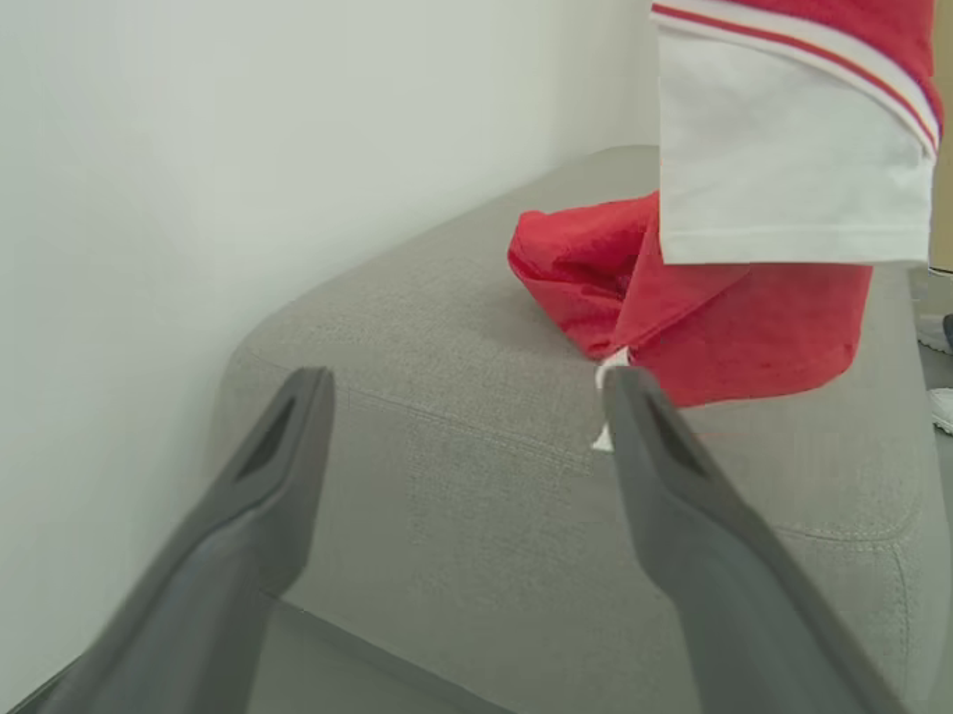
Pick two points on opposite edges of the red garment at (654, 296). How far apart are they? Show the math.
Actual size: about 23.1 cm
Edges: (510, 248), (850, 361)
Apparent size = sqrt((850 - 510)^2 + (361 - 248)^2) = 358 px
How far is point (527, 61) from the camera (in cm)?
104.4
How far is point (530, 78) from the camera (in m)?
1.07
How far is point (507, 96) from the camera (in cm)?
102.3
